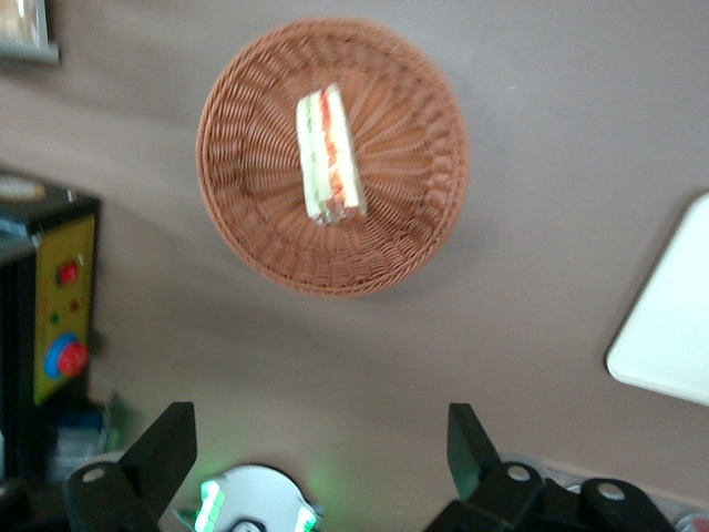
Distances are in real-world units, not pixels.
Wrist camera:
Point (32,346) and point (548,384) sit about 648mm from each other.
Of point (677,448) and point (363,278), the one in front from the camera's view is point (363,278).
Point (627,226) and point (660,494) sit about 438mm from each other.
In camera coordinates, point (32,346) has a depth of 482mm.
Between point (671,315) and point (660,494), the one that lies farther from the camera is point (660,494).
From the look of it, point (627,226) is 513mm from the camera.
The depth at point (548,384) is 596mm.
